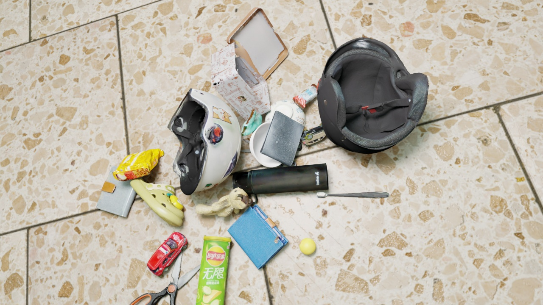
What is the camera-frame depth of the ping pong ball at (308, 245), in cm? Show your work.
Edge pixels: (307, 237), (307, 255)
Real size across the view: about 4.3 cm
Size in the image = 255 - 237 = 18 px
Focal length: about 390 px
Depth = focal length * real size / size in the image = 390 * 4.3 / 18 = 93.2 cm
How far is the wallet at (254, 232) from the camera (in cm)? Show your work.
Edge pixels: (241, 214), (274, 255)
Real size across the view: about 13.3 cm
Size in the image = sqrt((274 - 241)^2 + (255 - 214)^2) = 53 px
Depth = focal length * real size / size in the image = 390 * 13.3 / 53 = 97.9 cm
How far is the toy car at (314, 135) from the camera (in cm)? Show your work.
Edge pixels: (301, 140), (324, 131)
Real size across the view: about 6.7 cm
Size in the image = sqrt((324 - 301)^2 + (140 - 131)^2) = 25 px
Depth = focal length * real size / size in the image = 390 * 6.7 / 25 = 104.5 cm
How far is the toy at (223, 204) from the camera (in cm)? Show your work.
Edge pixels: (196, 213), (245, 192)
Real size across the view: about 13.7 cm
Size in the image = sqrt((245 - 196)^2 + (213 - 192)^2) = 53 px
Depth = focal length * real size / size in the image = 390 * 13.7 / 53 = 100.8 cm
